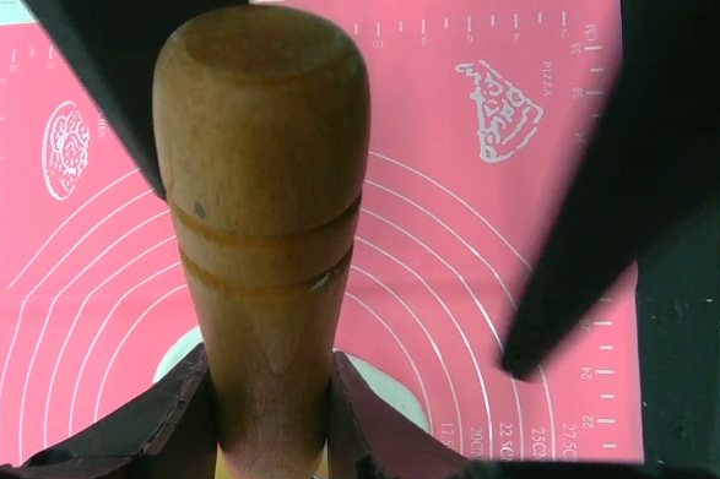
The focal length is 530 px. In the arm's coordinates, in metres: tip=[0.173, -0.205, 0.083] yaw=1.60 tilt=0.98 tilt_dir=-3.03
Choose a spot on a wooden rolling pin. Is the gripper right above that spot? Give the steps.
Wooden rolling pin: at (260, 76)
Where the gripper would land: (273, 360)
Error right in the picture ≈ 0.013 m, after correcting for the viewing angle (in raw pixels, the point is left of the landing spot)
Error up in the picture ≈ 0.034 m
Picture right, in the arm's axes = (cos(yaw), sin(yaw)) = (cos(1.60), sin(1.60)) = (-0.029, 1.000)
Picture up, in the arm's axes = (-sin(yaw), cos(yaw)) = (-1.000, -0.029)
Move = error right × picture right + error up × picture up = 0.013 × (-0.029, 1.000) + 0.034 × (-1.000, -0.029) = (-0.034, 0.012) m
Target = tip + move = (0.173, -0.205) + (-0.034, 0.012) = (0.139, -0.193) m
Distance to move = √((-0.034)² + 0.012²) = 0.036 m
Lined up (within 0.02 m)? 0.036 ≥ 0.02, so no
